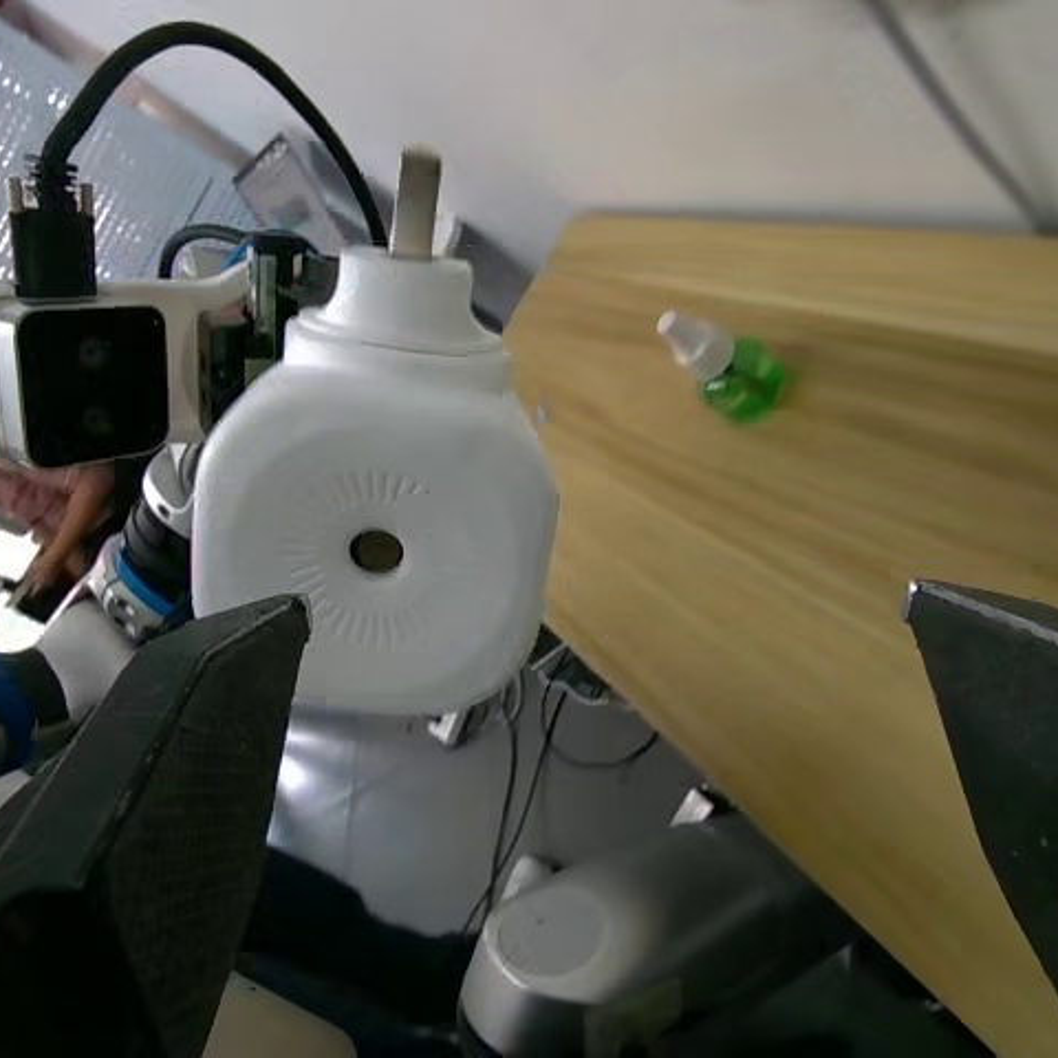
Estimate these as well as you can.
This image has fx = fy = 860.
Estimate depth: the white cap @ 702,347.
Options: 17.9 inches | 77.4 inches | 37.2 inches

17.9 inches

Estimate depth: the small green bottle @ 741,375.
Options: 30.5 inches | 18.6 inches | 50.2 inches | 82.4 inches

18.6 inches

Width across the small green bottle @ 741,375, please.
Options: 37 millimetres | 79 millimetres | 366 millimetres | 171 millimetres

37 millimetres

